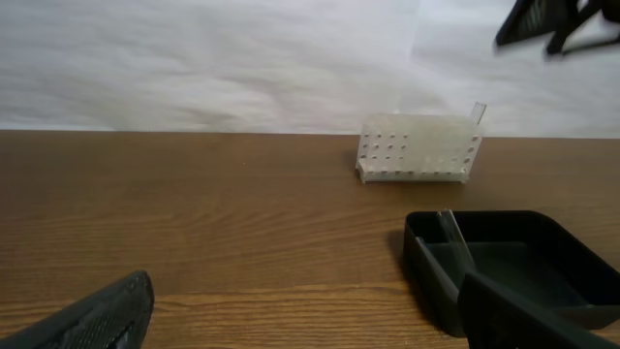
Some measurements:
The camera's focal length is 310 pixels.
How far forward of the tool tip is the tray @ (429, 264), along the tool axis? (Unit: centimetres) Still 16.0 cm.
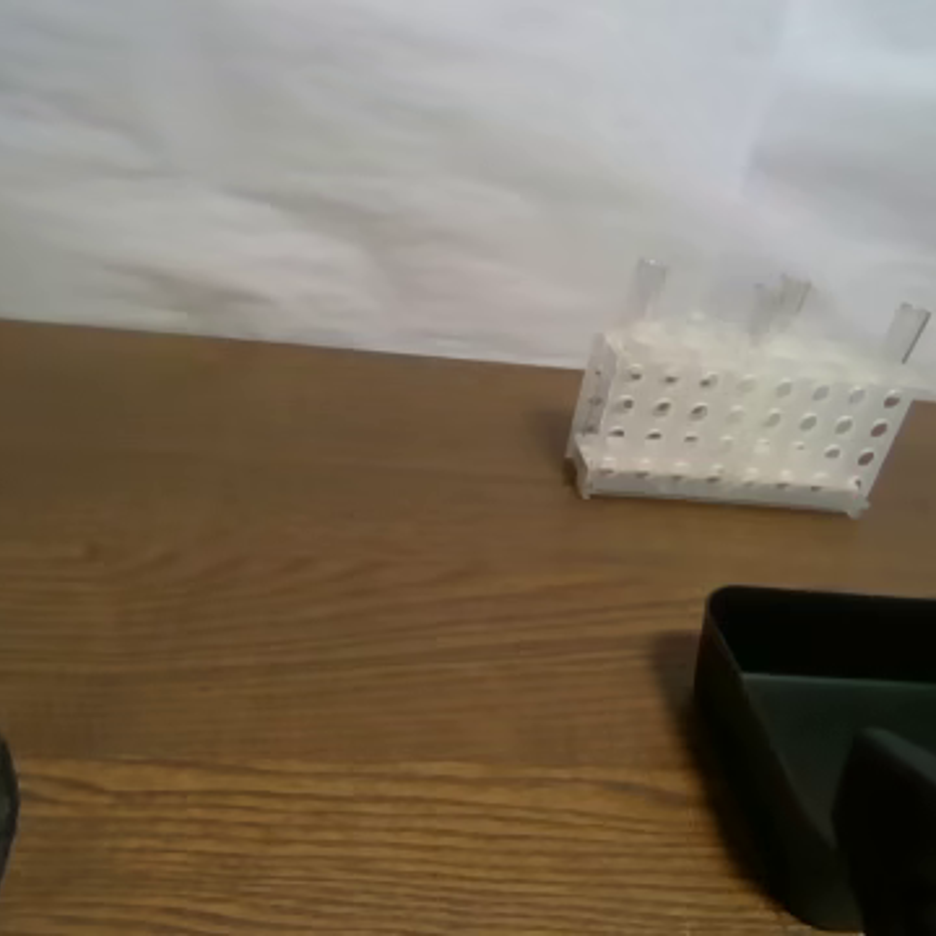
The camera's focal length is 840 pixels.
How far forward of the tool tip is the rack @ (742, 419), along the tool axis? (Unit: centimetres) Still 37.4 cm.
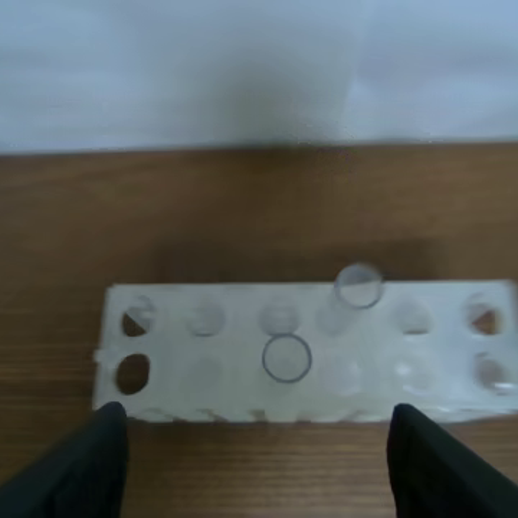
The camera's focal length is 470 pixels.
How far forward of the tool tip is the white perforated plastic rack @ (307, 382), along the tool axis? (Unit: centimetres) Still 8.2 cm.
